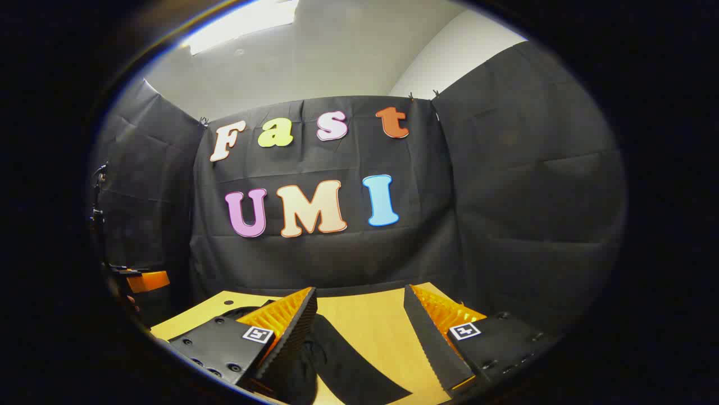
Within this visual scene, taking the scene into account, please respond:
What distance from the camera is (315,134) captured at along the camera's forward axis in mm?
989

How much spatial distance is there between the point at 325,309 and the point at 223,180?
969mm

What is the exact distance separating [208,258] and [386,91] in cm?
296.6

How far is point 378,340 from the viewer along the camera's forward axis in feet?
1.396

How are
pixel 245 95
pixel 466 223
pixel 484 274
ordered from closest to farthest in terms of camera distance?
pixel 484 274, pixel 466 223, pixel 245 95

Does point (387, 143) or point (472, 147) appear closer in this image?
point (472, 147)

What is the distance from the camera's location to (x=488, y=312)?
2.241ft

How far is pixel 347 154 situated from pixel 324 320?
92.7cm

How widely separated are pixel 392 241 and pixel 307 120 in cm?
97.4

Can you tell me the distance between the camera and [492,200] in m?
0.705

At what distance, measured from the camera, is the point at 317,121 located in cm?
99.2

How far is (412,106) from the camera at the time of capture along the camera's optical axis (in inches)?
39.59

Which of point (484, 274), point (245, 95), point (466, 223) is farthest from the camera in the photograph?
point (245, 95)

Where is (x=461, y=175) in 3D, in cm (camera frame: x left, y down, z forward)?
(-59.1, -28.4, 89.0)

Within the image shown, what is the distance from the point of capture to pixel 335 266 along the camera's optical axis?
3.077 ft

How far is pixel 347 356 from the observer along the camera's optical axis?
0.353 meters

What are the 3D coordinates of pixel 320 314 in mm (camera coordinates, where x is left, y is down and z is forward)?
(133, 407, 610)

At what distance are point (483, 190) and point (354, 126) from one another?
83.1 cm

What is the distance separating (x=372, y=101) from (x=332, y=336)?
143.3 cm

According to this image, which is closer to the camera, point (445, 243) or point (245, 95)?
point (445, 243)

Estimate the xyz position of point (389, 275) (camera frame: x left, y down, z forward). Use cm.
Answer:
(-18.7, 34.2, 96.5)

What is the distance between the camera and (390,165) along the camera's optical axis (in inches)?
38.47
